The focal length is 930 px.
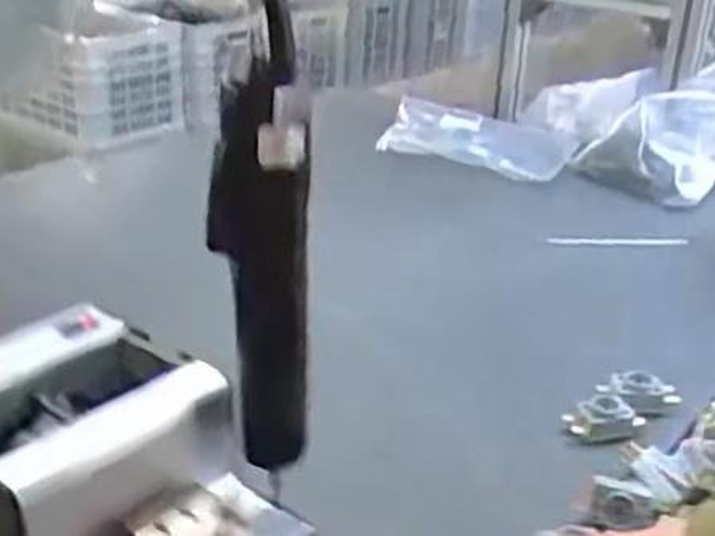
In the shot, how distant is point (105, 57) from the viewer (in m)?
2.030

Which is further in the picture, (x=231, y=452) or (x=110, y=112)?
(x=110, y=112)

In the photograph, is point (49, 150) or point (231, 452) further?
point (49, 150)

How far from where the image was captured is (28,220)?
1.098 meters

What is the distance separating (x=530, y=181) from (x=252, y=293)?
72.9 centimetres

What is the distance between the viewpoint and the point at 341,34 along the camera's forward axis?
7.522ft

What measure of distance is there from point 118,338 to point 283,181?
17.1 cm

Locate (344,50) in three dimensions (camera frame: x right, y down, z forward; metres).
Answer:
(-0.032, -0.547, 2.349)

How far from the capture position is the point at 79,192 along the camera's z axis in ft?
3.621

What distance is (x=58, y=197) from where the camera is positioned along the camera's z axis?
1111 millimetres

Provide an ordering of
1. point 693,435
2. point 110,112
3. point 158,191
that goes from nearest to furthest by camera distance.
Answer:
point 693,435 → point 158,191 → point 110,112

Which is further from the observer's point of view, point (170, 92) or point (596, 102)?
point (170, 92)

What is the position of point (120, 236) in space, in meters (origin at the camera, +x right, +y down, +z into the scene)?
(-0.259, -0.034, 1.023)

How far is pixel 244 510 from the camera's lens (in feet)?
1.536

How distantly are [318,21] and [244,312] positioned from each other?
189.4 cm

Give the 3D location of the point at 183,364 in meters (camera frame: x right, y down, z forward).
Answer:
(-0.090, 0.050, 0.483)

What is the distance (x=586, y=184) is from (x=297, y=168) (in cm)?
77.2

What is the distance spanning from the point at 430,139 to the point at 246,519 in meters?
0.720

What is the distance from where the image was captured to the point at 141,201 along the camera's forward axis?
40.13 inches

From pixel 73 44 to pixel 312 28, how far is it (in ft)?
1.836

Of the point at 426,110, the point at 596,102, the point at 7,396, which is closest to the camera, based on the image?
the point at 7,396

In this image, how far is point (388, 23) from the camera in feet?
7.188

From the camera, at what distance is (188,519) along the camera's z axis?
439mm
